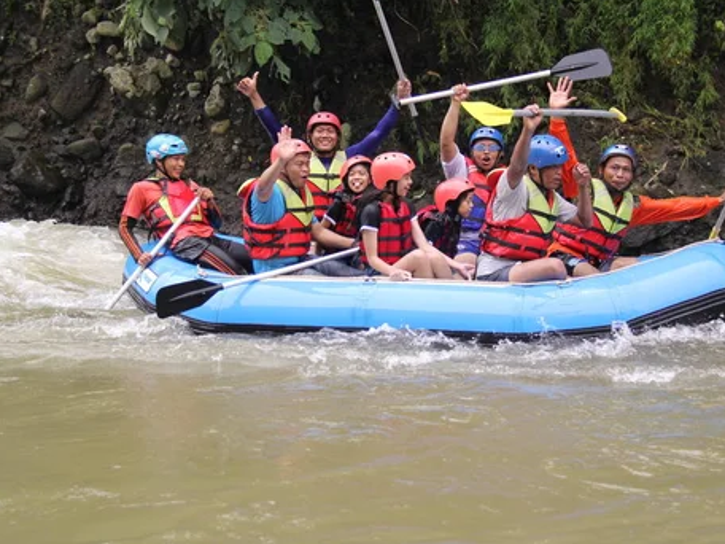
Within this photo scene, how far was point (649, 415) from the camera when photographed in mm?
4698

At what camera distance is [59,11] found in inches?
467

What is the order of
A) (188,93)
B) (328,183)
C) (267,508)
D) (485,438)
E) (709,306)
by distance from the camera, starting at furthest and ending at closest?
1. (188,93)
2. (328,183)
3. (709,306)
4. (485,438)
5. (267,508)

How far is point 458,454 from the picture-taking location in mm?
4240

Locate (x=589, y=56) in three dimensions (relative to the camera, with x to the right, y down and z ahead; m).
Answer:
(1.37, -1.30, 7.03)

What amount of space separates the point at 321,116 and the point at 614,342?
103 inches

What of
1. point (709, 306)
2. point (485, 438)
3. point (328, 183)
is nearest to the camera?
point (485, 438)

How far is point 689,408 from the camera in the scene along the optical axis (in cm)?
480

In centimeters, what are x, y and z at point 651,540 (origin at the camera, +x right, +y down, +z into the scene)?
(85, 79, 342)

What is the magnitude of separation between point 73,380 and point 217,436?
4.01 feet

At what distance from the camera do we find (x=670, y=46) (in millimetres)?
9335

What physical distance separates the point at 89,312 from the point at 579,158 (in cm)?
439

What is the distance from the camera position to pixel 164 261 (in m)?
7.69

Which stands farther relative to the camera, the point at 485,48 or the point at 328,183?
the point at 485,48

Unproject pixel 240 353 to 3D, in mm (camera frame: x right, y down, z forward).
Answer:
(-632, 426, 6126)

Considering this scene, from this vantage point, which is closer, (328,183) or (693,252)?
(693,252)

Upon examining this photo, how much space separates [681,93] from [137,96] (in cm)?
505

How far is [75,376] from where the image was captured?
5.57 meters

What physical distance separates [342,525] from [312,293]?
3090 mm

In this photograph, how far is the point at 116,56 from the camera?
37.7ft

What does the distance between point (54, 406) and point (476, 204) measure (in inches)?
128

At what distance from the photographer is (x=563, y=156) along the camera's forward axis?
644cm
